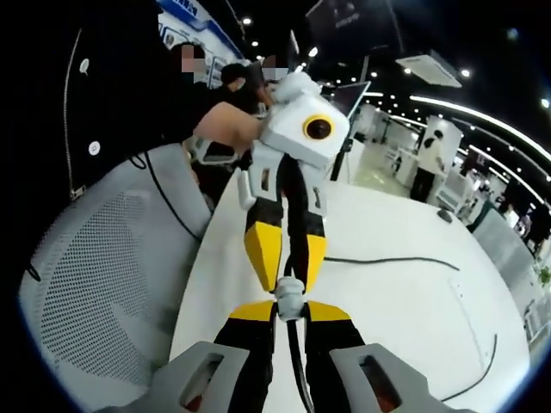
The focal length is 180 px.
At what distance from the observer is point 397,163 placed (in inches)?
143.01

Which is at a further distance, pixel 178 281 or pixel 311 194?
pixel 178 281

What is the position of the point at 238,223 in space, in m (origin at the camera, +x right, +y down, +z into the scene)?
(-0.087, 0.019, 0.353)

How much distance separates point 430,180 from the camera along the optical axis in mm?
2427

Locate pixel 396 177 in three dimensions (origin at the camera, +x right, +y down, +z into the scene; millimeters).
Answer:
(2673, -840, 3613)

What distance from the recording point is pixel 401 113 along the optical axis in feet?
13.31

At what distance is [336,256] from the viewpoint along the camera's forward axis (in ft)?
1.06

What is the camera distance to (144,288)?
16.4 centimetres

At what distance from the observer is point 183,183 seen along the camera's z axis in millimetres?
290

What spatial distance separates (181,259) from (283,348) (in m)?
0.20

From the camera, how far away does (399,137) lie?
436.4 cm

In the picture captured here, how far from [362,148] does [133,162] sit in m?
2.11

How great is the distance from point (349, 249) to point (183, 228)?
0.32m

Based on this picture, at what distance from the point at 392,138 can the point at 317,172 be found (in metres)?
5.91

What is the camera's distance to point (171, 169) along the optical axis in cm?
26.1

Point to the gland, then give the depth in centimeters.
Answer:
[292, 297], 11.2 centimeters

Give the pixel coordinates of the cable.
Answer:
(297, 366)

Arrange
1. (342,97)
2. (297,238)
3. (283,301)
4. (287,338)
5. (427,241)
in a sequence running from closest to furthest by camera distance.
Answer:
(283,301)
(297,238)
(287,338)
(427,241)
(342,97)

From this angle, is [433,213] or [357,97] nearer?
[357,97]
